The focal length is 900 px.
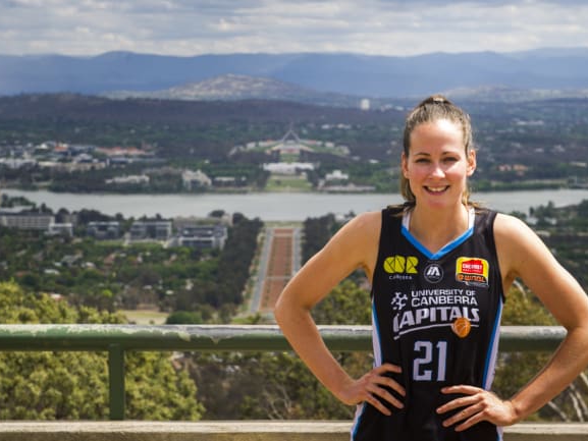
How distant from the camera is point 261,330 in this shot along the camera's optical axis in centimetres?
282

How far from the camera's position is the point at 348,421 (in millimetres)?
2971

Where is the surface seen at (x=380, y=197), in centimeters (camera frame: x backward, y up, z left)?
(-6445, 167, -616)

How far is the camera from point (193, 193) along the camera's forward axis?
71.1 meters

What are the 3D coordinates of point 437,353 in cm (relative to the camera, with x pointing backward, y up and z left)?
(-188, -28, -30)

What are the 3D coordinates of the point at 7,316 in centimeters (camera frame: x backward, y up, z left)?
(-1113, -118, 354)

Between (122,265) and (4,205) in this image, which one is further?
(4,205)

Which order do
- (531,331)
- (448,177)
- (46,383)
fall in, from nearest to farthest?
(448,177) < (531,331) < (46,383)

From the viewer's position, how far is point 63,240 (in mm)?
47858

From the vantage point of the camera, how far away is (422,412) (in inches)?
74.9

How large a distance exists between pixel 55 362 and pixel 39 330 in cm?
748

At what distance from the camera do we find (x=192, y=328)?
2.87 meters

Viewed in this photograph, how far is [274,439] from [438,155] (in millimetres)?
1314

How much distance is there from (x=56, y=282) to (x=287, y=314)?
106ft

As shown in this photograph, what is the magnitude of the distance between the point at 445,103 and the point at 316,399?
1043cm

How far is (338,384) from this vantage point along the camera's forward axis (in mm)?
2011

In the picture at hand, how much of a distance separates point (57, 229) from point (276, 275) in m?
15.8

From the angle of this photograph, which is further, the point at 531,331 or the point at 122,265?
the point at 122,265

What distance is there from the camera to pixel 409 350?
189 centimetres

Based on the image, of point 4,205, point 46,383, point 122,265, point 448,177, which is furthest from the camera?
point 4,205

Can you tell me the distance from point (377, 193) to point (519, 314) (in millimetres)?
54514

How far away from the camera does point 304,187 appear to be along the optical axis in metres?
75.3

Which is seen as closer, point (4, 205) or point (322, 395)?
point (322, 395)
